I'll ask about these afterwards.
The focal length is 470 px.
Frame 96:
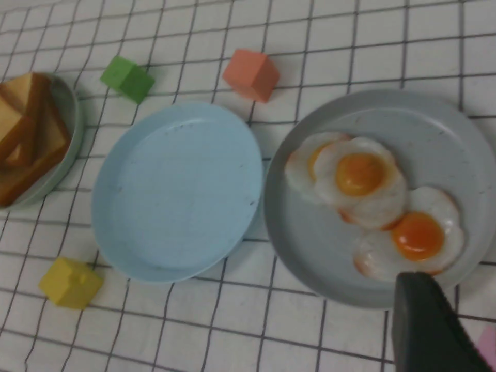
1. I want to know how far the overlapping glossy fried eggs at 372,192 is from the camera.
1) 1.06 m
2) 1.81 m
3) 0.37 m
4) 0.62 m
3
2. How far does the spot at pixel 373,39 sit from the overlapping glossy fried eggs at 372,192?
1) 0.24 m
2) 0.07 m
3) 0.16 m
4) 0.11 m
3
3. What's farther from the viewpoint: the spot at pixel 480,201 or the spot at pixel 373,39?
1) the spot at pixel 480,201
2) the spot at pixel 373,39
2
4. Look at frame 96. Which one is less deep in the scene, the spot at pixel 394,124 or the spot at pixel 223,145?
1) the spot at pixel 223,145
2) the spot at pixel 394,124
2
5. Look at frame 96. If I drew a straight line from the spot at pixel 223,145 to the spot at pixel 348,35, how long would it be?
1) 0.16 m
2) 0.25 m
1
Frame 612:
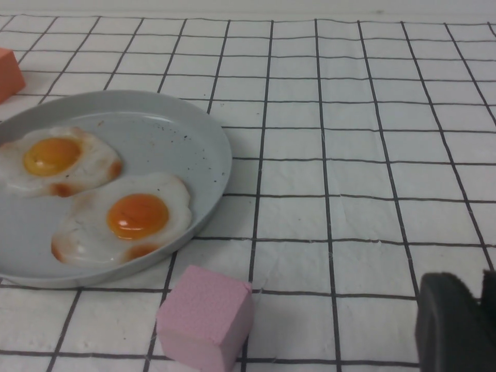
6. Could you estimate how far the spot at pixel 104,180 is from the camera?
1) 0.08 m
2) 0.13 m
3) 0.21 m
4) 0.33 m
4
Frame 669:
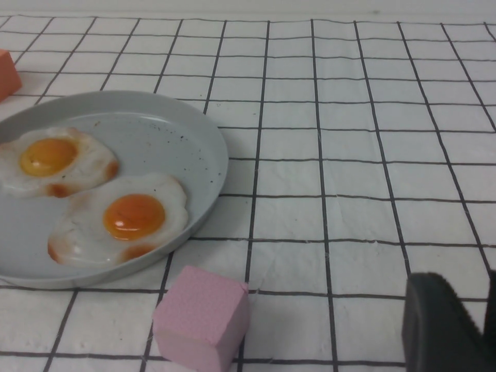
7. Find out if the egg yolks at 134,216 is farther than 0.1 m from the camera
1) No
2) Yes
2
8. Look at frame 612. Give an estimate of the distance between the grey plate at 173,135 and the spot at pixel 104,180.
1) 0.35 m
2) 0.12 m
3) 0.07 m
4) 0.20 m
3
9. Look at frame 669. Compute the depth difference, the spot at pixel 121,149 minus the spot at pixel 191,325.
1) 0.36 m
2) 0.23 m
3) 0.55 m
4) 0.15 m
4
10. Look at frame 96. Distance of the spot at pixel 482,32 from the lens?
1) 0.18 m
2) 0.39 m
2
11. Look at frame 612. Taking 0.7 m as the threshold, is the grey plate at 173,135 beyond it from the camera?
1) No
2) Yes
1
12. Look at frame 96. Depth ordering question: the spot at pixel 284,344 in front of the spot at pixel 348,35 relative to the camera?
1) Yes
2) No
1
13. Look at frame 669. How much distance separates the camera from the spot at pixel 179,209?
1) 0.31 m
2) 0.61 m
1
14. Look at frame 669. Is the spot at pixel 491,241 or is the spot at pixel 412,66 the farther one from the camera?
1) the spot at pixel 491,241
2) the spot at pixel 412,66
2
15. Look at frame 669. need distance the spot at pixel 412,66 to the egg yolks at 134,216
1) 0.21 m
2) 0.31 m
2
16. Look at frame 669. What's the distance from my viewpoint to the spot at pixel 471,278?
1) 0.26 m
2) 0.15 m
1
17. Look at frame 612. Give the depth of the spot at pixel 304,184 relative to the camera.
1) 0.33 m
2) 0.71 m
1
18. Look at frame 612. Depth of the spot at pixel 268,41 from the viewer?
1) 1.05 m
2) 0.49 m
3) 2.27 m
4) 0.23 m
2
